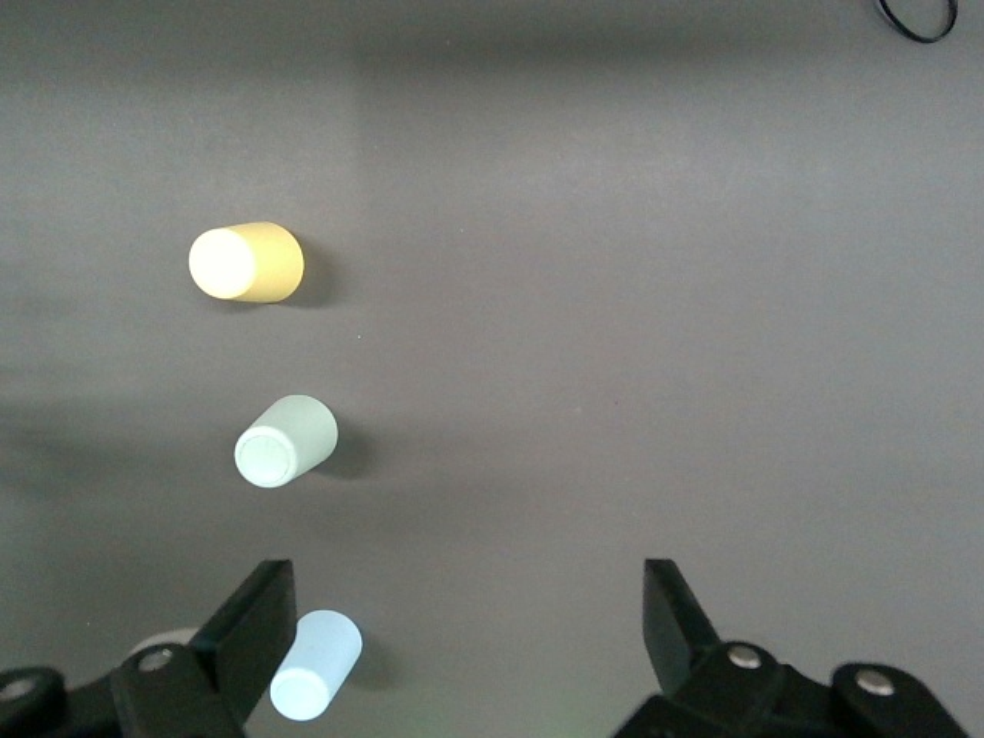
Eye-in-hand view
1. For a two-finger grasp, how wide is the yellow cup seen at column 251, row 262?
6.7 cm.
